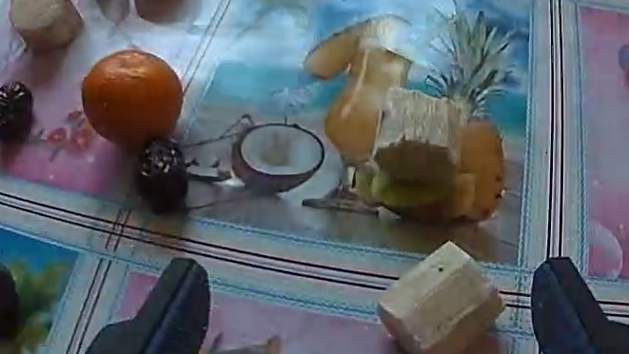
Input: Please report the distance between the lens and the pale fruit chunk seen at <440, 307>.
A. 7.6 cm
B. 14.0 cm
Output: B
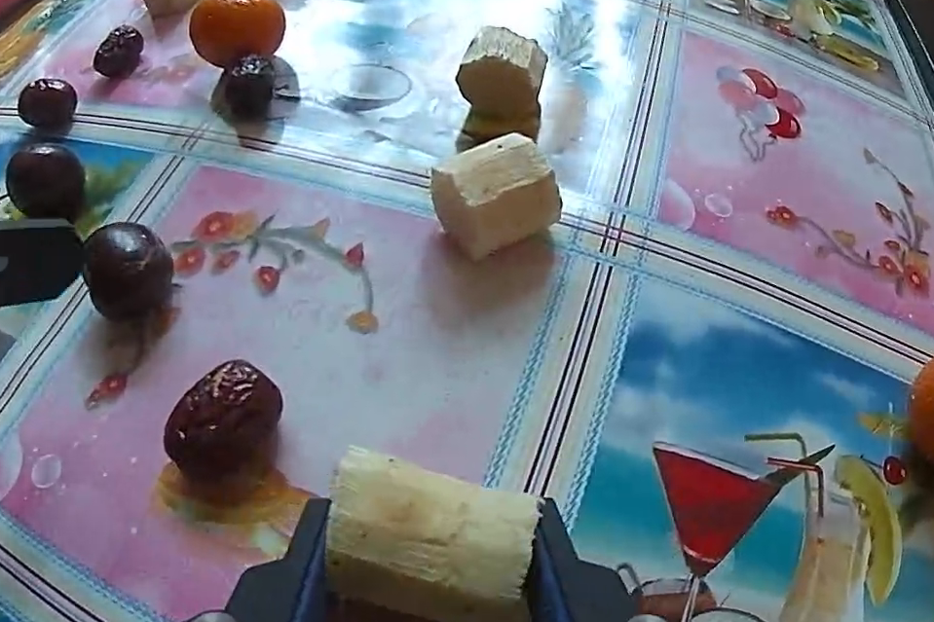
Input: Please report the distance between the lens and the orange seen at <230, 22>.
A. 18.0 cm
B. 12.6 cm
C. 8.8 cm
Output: A
